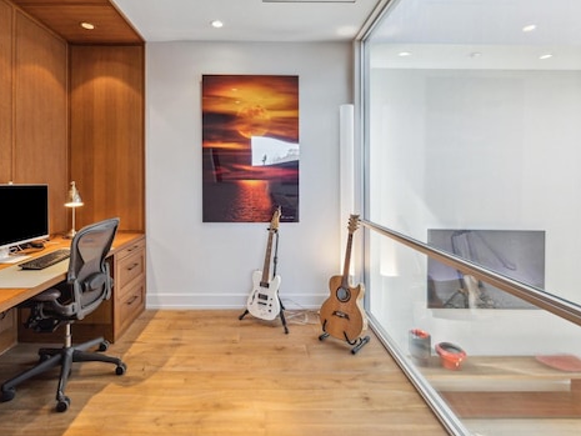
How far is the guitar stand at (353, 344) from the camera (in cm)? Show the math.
Edges: (318, 337), (369, 341)
Actual size ≈ 38.4 cm
Size in pixels = √((369 − 318)² + (341 − 337)²) = 51 px
Focal length ≈ 320 px
Depth = focal length × actual size ÷ size in pixels = 320 × 38.4 ÷ 51 = 240.9 cm
